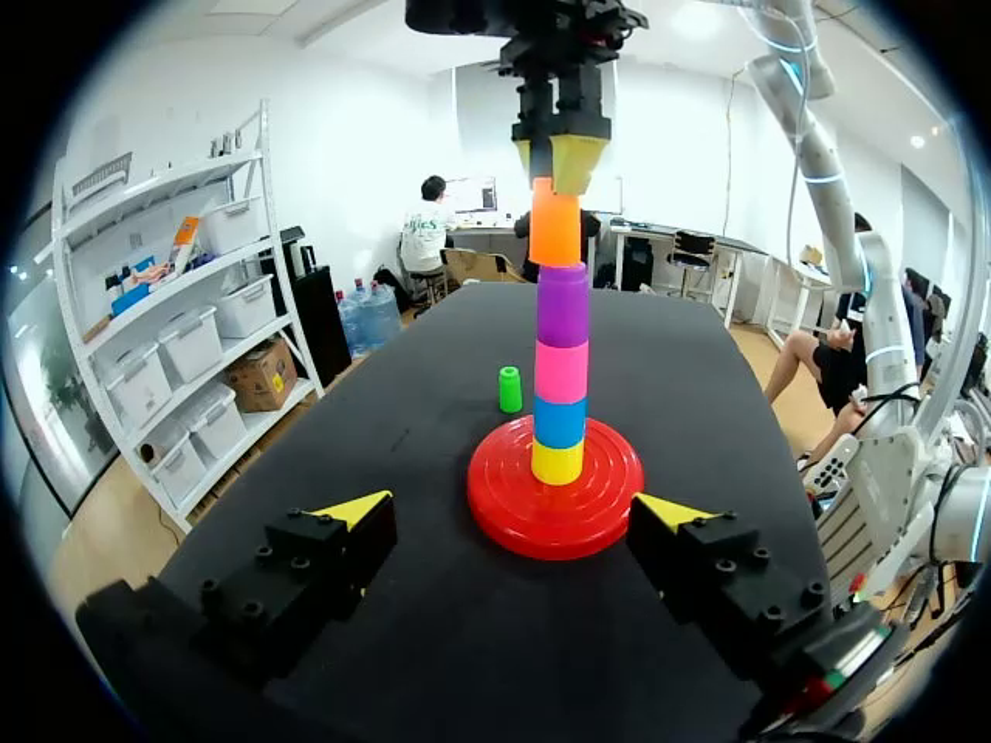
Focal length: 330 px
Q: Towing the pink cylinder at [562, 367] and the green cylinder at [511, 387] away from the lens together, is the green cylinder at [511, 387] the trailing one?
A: no
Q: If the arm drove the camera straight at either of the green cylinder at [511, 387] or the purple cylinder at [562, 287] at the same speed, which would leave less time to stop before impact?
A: the purple cylinder
